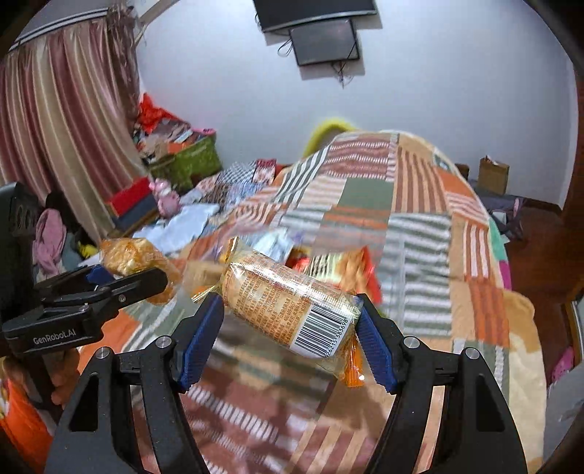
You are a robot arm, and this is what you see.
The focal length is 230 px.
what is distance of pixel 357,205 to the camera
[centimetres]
43.3 cm
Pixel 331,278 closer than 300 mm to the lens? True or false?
true
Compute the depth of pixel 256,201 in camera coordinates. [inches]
23.6 in
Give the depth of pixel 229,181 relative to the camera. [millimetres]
1077 mm
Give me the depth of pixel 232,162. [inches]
72.9 in
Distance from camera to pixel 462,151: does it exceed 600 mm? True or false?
true
